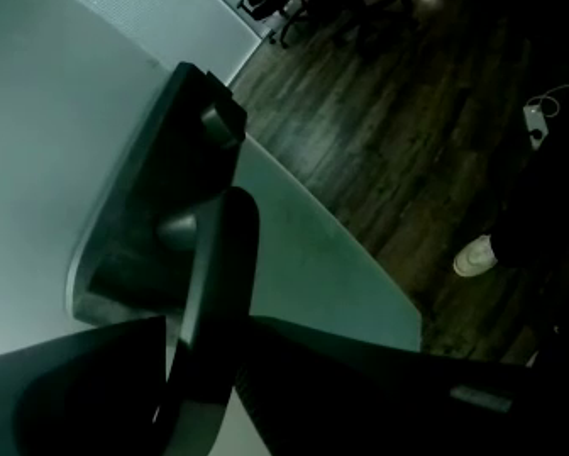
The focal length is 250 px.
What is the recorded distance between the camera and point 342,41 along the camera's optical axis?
5.479 ft

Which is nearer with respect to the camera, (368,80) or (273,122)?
(368,80)

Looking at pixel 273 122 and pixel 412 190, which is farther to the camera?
pixel 273 122

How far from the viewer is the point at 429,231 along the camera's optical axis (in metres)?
0.973

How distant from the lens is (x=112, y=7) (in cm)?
146.1

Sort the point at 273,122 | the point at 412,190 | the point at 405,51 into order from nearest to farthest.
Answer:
the point at 412,190 < the point at 405,51 < the point at 273,122

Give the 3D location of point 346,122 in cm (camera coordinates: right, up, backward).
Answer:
(36.6, 57.2, -139.7)

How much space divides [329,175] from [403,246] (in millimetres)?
525

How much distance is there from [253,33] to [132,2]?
1.354 m

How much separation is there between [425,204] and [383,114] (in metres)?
0.543

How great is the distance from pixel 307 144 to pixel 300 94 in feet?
1.701

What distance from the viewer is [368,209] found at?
1150 millimetres

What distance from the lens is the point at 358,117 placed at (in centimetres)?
136.0

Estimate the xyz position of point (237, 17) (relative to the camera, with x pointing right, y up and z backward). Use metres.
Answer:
(-0.357, 2.258, -2.198)

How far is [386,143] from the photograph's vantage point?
1.207m

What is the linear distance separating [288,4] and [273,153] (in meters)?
1.732

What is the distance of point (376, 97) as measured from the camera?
1.328 metres

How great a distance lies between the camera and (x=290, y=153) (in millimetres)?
1582

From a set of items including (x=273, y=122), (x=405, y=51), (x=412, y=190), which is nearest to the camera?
(x=412, y=190)

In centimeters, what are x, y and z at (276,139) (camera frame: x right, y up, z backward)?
(-3.5, 60.3, -171.3)

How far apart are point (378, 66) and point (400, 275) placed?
1.190 m

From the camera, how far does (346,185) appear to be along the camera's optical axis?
1.258 metres
